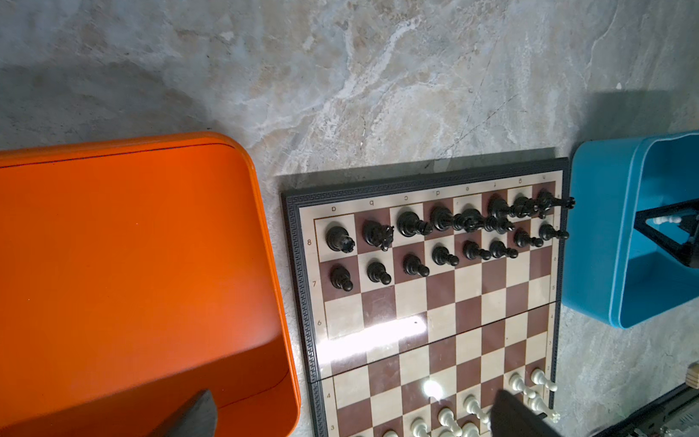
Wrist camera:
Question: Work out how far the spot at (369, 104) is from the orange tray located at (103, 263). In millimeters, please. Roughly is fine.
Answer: about 212 millimetres

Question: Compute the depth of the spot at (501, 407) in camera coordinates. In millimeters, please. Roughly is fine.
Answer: about 84 millimetres

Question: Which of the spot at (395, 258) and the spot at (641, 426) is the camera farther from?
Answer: the spot at (641, 426)

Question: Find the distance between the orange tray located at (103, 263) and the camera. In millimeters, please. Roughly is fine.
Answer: about 185 millimetres

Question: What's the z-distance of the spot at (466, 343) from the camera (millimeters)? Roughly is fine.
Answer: about 278 millimetres

